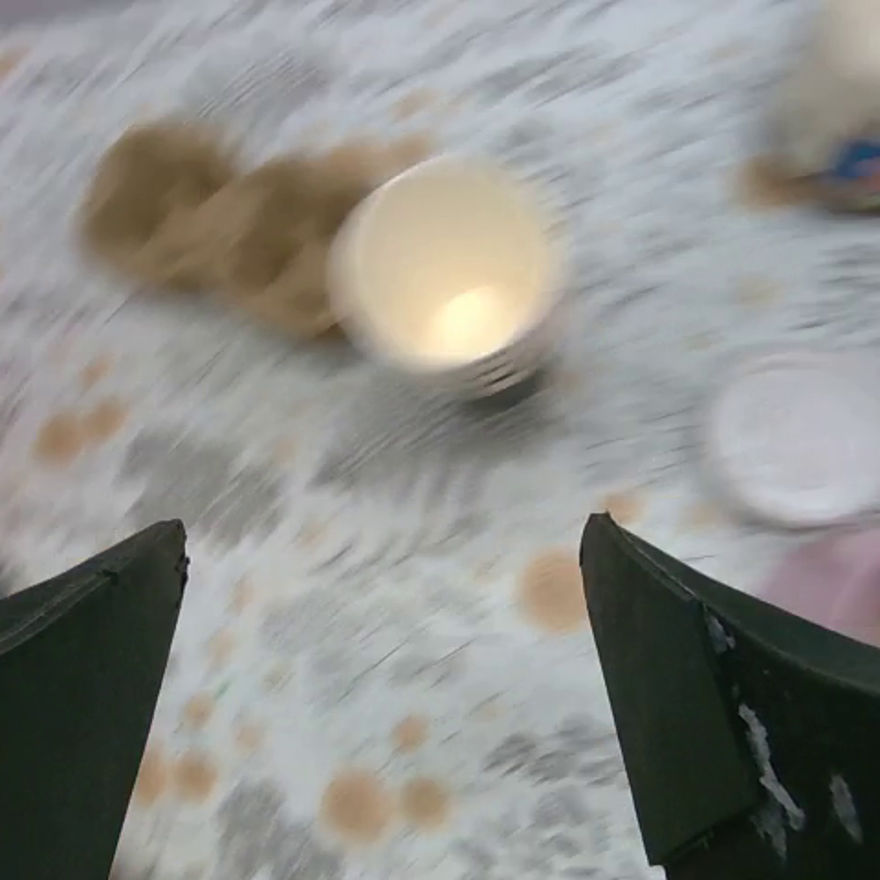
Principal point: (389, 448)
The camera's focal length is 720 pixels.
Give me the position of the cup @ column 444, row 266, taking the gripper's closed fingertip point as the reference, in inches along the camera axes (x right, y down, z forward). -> [0.9, -3.6, 5.6]
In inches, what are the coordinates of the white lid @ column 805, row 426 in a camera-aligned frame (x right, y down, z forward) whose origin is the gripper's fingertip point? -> [8.2, -1.2, 8.1]
